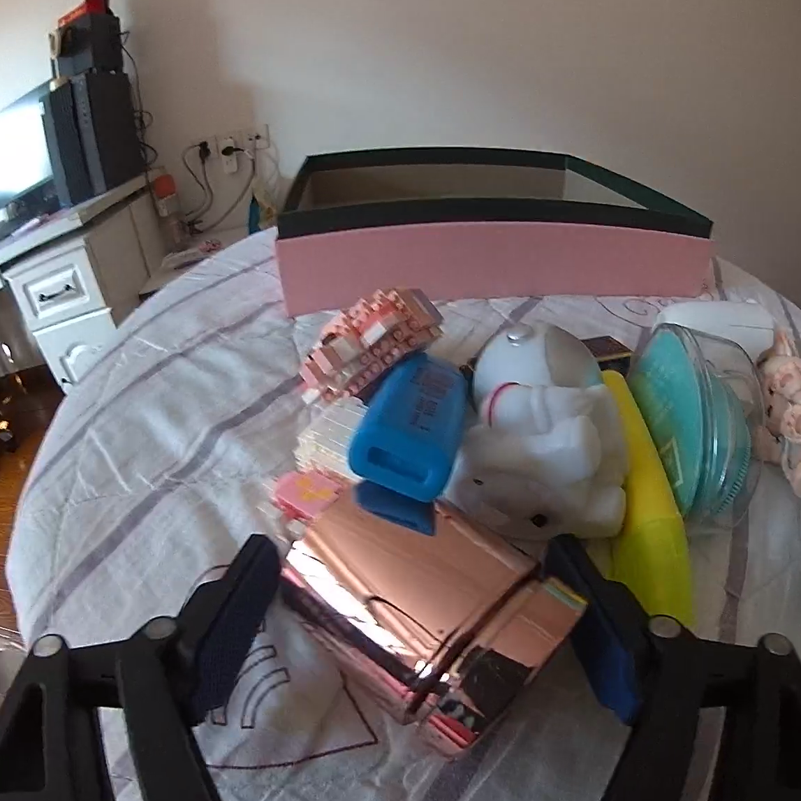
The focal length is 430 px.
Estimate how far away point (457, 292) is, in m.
0.233
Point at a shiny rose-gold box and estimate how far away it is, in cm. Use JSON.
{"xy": [419, 596], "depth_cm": 7.6}
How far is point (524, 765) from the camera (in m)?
0.074
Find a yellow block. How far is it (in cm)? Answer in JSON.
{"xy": [649, 526], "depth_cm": 10.1}
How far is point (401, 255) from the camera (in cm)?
21.3
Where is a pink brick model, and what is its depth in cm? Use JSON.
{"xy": [370, 344], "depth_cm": 13.4}
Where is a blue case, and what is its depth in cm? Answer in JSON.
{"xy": [412, 428], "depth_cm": 9.0}
